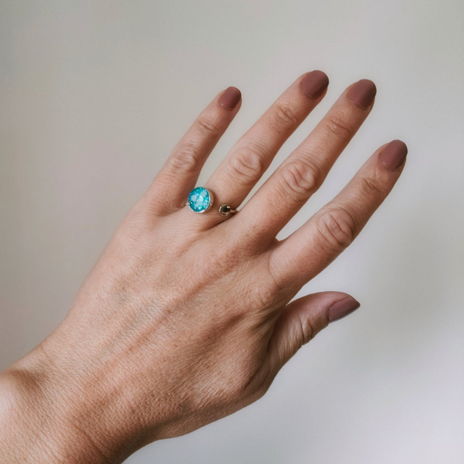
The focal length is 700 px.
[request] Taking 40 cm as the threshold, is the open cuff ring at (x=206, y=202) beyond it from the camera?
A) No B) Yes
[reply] A)
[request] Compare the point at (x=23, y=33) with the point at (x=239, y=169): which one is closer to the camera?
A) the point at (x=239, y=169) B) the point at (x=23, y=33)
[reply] A)
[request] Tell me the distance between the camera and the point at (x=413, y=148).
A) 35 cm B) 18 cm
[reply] A)
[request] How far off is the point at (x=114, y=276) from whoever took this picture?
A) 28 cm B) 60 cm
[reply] A)
